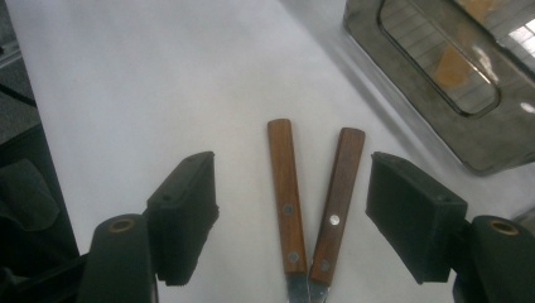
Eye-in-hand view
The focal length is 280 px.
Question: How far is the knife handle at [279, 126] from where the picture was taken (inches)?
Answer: 7.3 in

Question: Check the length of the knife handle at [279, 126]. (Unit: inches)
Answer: 3.8 in

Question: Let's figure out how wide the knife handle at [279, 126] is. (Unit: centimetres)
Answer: 1.4 cm

